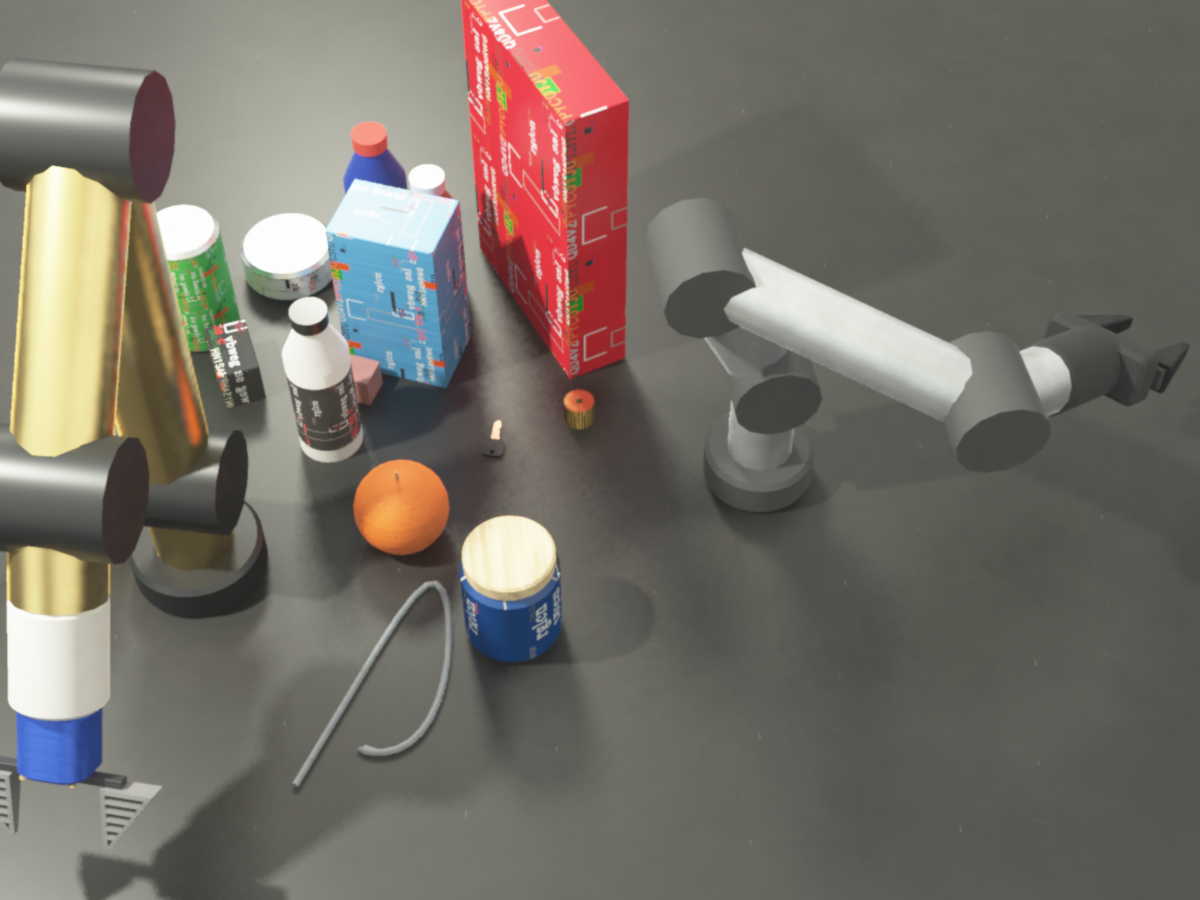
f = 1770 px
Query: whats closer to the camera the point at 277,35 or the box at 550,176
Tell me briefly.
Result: the box at 550,176
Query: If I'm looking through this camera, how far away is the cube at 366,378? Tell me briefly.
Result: The depth is 152 cm.
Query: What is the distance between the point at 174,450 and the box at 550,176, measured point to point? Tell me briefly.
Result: Roughly 37 cm in a straight line.
